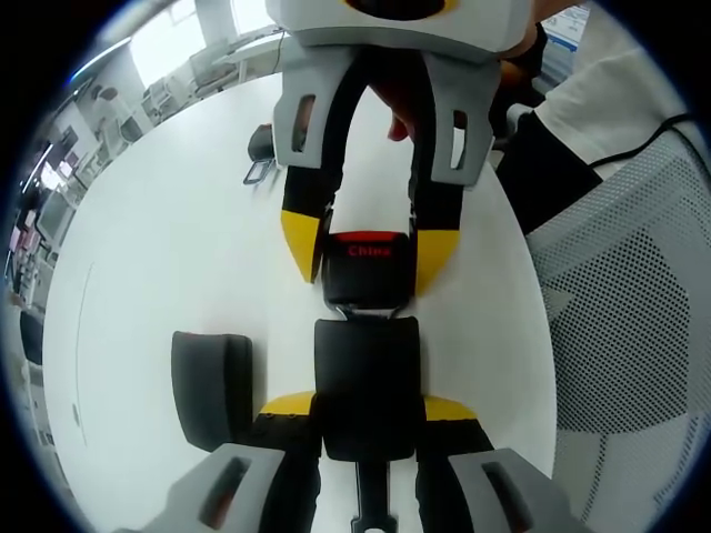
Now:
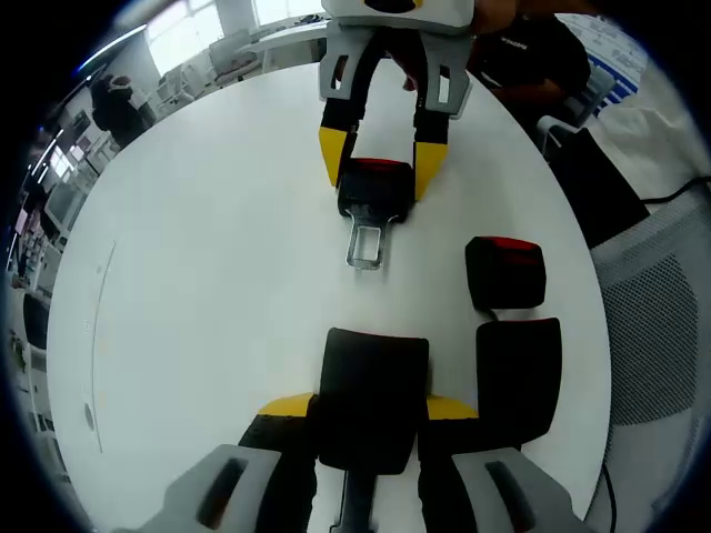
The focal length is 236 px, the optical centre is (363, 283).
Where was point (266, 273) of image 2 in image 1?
[172, 276]
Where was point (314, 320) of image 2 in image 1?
[196, 314]
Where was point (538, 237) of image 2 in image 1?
hidden
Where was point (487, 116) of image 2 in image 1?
hidden
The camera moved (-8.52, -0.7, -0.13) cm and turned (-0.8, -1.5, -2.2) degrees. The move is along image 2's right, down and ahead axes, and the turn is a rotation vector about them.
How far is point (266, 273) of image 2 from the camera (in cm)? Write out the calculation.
In image 1: (172, 276)
Lens distortion: too large to triangulate
Depth ~ 15.1 cm
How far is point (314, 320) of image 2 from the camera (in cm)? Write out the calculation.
In image 1: (196, 314)
Lens distortion: too large to triangulate
Depth ~ 14.0 cm
